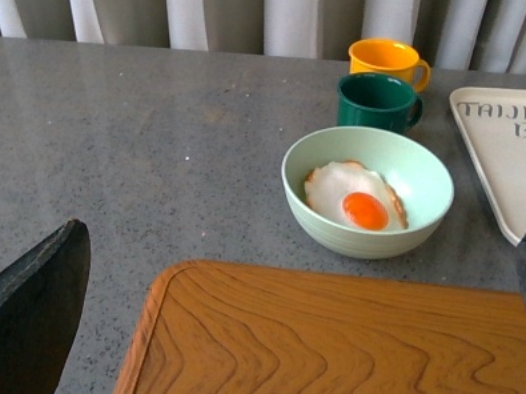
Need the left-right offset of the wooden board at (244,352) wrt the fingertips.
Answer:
left: 0.013 metres
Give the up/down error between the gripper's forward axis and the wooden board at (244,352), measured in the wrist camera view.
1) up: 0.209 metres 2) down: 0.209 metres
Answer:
2) down: 0.209 metres
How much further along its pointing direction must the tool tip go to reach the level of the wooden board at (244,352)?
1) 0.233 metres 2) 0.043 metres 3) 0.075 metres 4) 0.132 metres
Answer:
4) 0.132 metres
